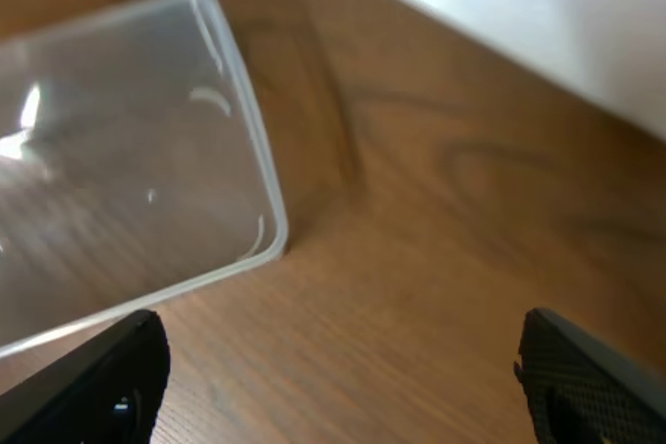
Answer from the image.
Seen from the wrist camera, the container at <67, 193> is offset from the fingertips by 21.4 cm left.
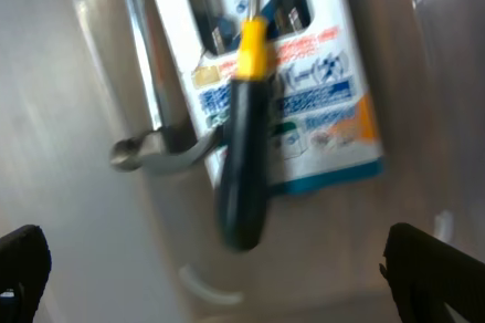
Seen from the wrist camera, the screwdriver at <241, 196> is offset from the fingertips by 1.3 cm right.
